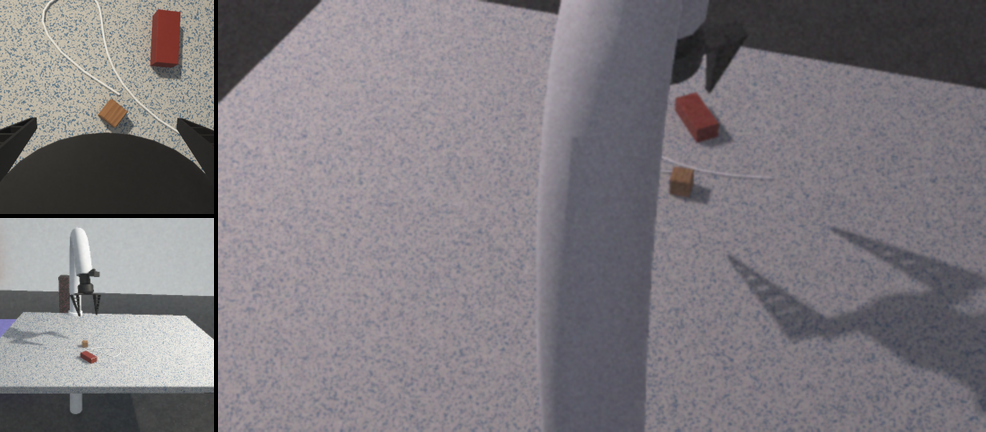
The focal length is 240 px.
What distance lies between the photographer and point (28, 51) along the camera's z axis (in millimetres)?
300

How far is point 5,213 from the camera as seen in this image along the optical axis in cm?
3.7

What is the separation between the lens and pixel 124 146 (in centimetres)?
5.2

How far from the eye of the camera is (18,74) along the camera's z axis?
29.7cm

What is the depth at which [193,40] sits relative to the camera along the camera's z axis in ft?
1.09

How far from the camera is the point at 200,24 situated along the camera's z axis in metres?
0.34

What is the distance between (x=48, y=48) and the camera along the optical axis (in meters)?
0.30

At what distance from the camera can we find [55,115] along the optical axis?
0.991ft
